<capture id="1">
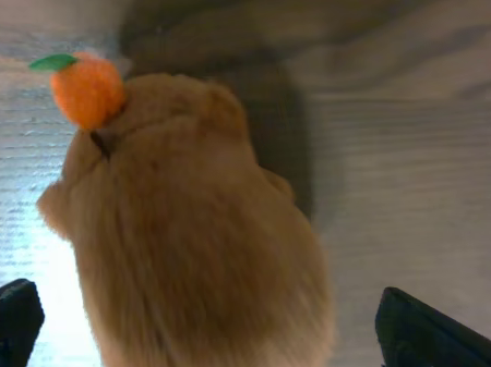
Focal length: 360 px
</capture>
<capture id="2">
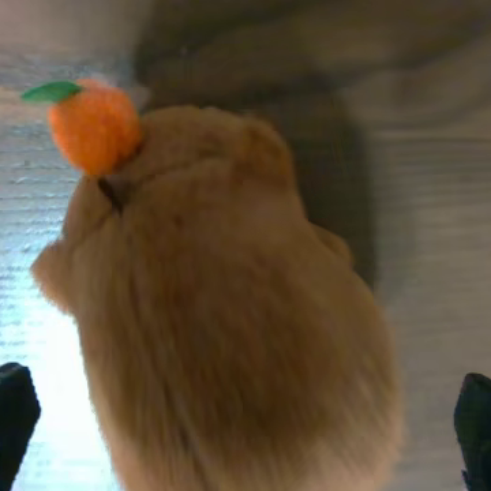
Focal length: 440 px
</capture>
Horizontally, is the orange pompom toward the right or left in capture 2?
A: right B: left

B

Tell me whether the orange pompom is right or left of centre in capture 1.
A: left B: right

A

